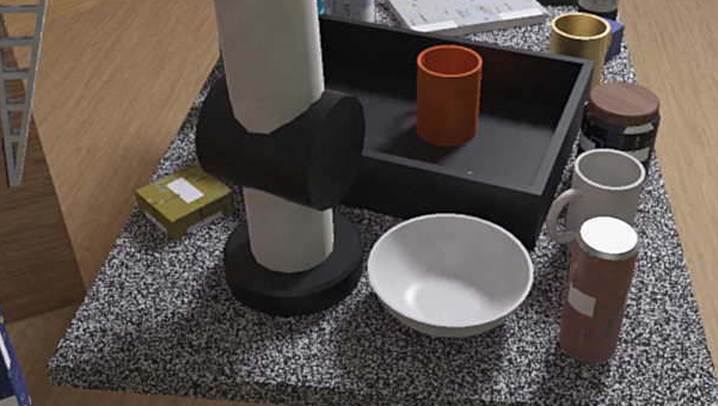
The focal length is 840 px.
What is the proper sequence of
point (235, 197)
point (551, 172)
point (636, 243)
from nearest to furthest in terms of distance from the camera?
point (636, 243), point (551, 172), point (235, 197)

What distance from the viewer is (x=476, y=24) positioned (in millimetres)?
1269

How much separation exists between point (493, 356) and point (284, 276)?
0.693ft

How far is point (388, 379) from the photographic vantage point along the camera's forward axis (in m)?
0.751

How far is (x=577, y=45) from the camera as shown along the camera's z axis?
1.068 m

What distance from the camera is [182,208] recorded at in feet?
2.981

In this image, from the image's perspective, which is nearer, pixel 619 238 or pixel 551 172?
pixel 619 238

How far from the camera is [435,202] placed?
0.894 m

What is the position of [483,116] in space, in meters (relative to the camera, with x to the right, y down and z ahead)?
(0.162, -0.113, 1.085)

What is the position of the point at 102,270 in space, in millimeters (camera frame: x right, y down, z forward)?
(-265, 69, 875)

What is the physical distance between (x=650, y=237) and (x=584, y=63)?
10.32 inches

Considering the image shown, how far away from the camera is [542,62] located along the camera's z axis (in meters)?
1.066

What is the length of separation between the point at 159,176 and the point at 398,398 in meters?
0.429

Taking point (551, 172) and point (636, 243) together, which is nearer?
point (636, 243)

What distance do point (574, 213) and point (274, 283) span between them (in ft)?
1.024

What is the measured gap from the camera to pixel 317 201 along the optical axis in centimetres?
73.1

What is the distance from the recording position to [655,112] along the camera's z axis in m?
0.908
